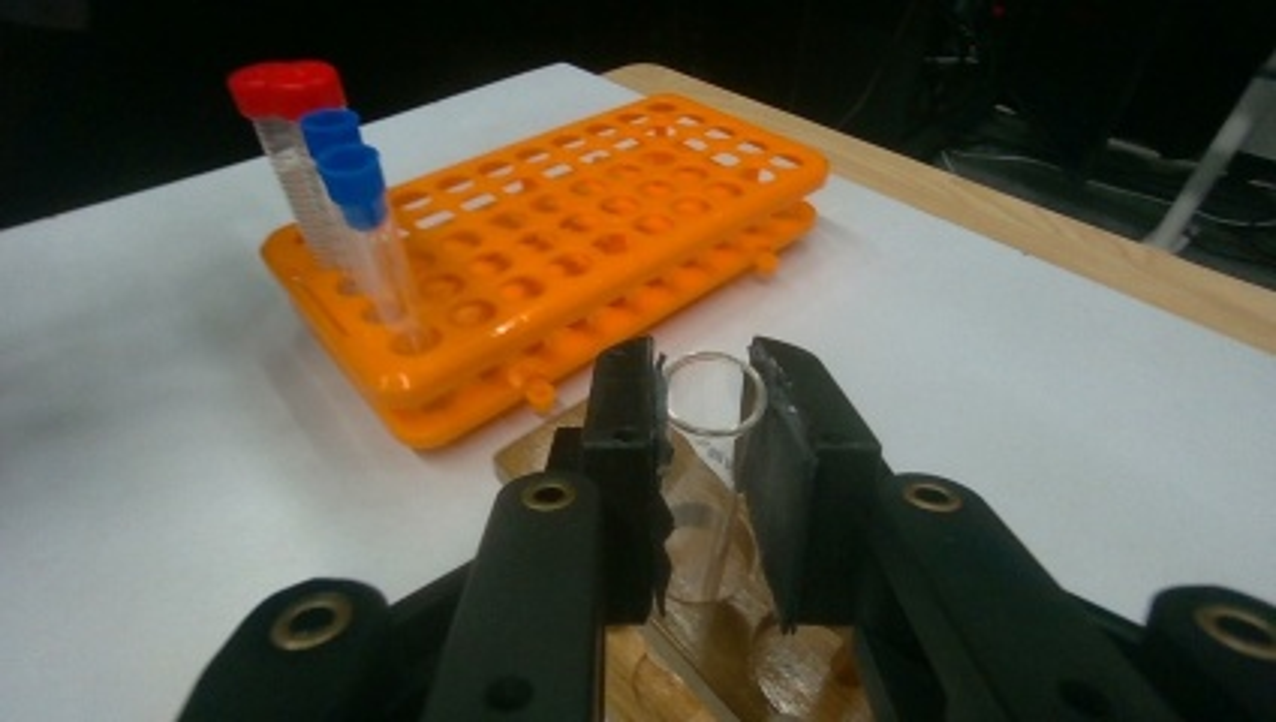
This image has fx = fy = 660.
**What does the blue cap located at (347, 160) measure across?**
About 1.5 cm.

**Now determine: the red cap located at (278, 88) or the orange rack located at (582, 230), which is farther from the camera?**
The orange rack, it's more distant.

**What is the longest dimension of the blue cap located at (347, 160)?**
2.3 cm end to end.

**Would the red cap located at (278, 88) make it through a 3.5 cm-wide passage? (Y/N)**
Y

